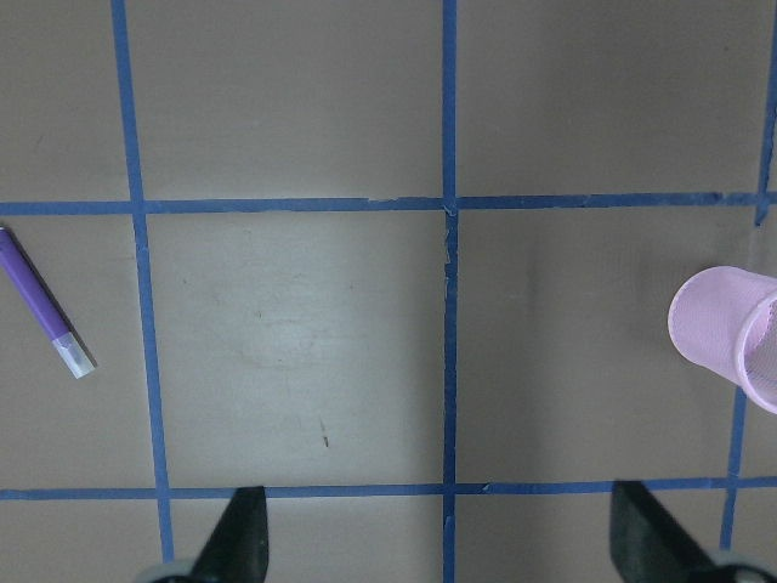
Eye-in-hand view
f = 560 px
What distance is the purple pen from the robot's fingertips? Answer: 0.412 m.
